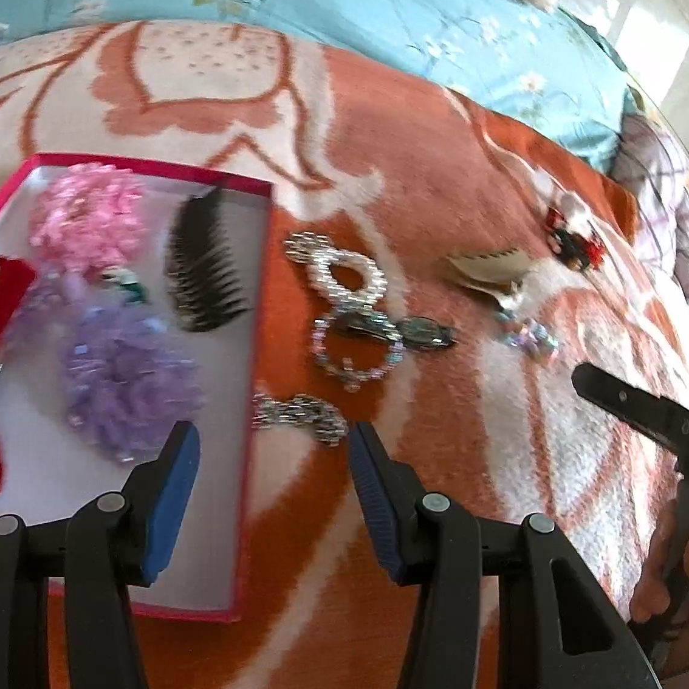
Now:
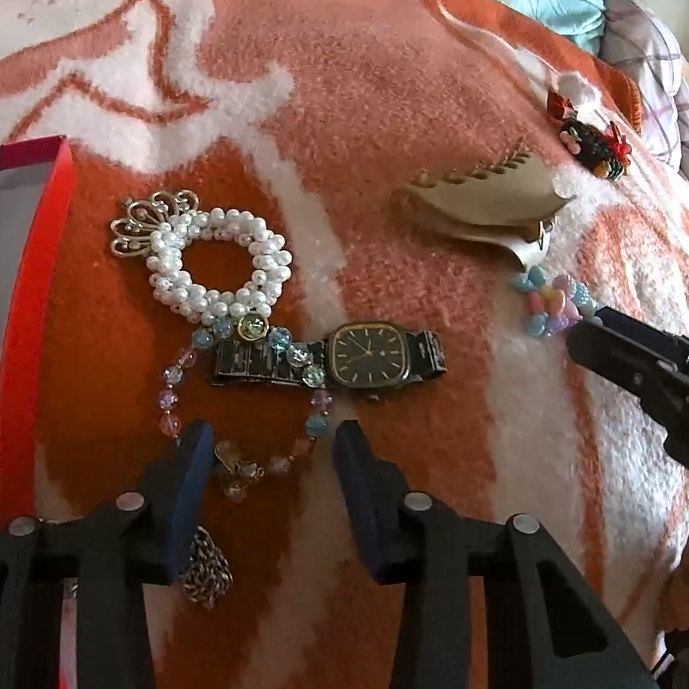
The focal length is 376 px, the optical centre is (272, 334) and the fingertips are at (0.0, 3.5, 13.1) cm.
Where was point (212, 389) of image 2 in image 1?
[341, 336]
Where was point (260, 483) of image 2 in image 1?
[366, 382]
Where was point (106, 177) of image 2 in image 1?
[276, 214]
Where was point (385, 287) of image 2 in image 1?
[427, 305]
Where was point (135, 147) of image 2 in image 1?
[290, 200]
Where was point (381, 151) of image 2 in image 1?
[432, 237]
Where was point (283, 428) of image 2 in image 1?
[376, 359]
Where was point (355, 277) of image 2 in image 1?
[413, 298]
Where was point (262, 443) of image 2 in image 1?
[365, 364]
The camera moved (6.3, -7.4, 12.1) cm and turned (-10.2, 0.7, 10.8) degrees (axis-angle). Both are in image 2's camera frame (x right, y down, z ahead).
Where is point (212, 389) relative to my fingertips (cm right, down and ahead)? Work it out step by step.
In image 1: (341, 336)
Lens distortion: small
Corrected for the turn = (341, 336) rotated by (10.2, -0.7, -10.8) degrees = (330, 256)
Parallax in y = 256 - 389 = -133 px
Pixels from centre = 256 - 334 = -78 px
Depth = (focal length · move down - pixels from centre · move ahead) / parallax = (376 · (-7.4) - (-78) · 12.1) / (-133) = (-2782.4 - (-943.8)) / (-133) = -1838.6 / (-133) = 13.8 cm
Right of the camera = (x - centre x) · depth / focal length = (212 - 272) · 13.8 / 376 = -2.2 cm
Down from the camera = (y - centre y) · depth / focal length = (389 - 334) · 13.8 / 376 = 2.0 cm
Offset = (right, down, depth) - fingertips = (-2.2, 2.0, 13.8) - (0.0, 3.5, 13.1) = (-2.2, -1.5, 0.7) cm
Between the fingers? maybe
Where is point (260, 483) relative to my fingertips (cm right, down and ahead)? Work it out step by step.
In image 1: (366, 382)
Lens distortion: small
Corrected for the turn = (366, 382) rotated by (10.2, -0.7, -10.8) degrees = (362, 297)
Parallax in y = 297 - 483 = -186 px
Pixels from centre = 297 - 334 = -37 px
Depth = (focal length · move down - pixels from centre · move ahead) / parallax = (376 · (-7.4) - (-37) · 12.1) / (-186) = (-2782.4 - (-447.7)) / (-186) = -2334.7 / (-186) = 12.6 cm
Right of the camera ≈ -0.4 cm
Down from the camera ≈ 5.3 cm
Offset = (right, down, depth) - fingertips = (-0.4, 5.3, 12.6) - (0.0, 3.5, 13.1) = (-0.4, 1.8, -0.5) cm
Between the fingers? maybe
